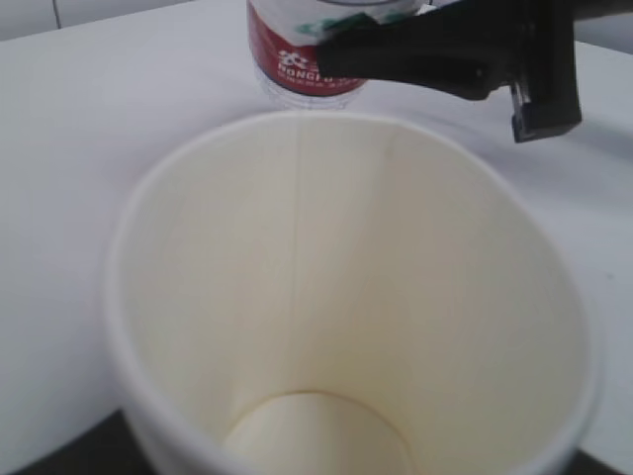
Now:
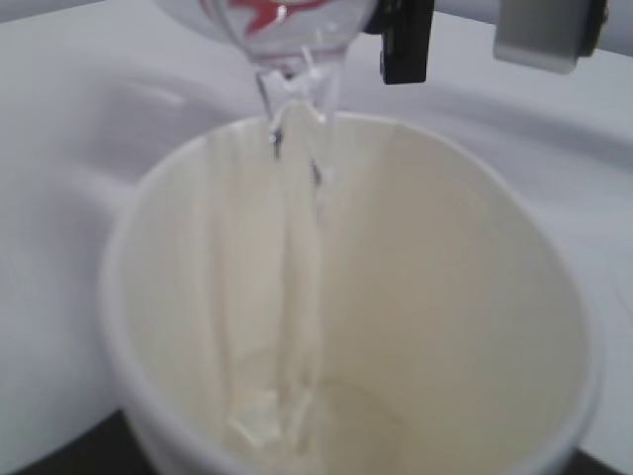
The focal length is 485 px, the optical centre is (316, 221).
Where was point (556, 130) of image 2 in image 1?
[624, 140]
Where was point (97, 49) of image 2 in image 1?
[173, 51]
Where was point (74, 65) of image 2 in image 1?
[154, 66]
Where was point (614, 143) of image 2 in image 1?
out of view
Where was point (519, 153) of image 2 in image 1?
[589, 162]
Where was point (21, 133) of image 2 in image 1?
[115, 127]
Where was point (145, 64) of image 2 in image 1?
[219, 67]
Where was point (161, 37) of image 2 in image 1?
[231, 40]
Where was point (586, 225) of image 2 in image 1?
out of view
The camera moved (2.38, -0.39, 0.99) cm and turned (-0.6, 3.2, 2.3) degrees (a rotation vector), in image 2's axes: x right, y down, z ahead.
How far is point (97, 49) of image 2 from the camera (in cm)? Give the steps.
Same point in image 1: (173, 51)
Lens distortion: small
With the camera's turn undone = (173, 51) rotated by (0.6, -3.2, -2.3) degrees = (135, 49)
Disparity in x = 135 - 97 = 38 px
Pixels from centre = 135 - 316 = -181 px
Depth = (focal length × move right - pixels from centre × move ahead) / disparity = (485 × 2.38 - (-181) × 0.99) / 38 = (1154.3 - (-179.19)) / 38 = 1333.49 / 38 = 35.1 cm
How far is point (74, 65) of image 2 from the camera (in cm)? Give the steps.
Same point in image 1: (154, 66)
Lens distortion: small
With the camera's turn undone = (154, 66) rotated by (0.6, -3.2, -2.3) degrees = (116, 64)
Disparity in x = 116 - 74 = 42 px
Pixels from centre = 116 - 316 = -200 px
Depth = (focal length × move right - pixels from centre × move ahead) / disparity = (485 × 2.38 - (-200) × 0.99) / 42 = (1154.3 - (-198)) / 42 = 1352.3 / 42 = 32.2 cm
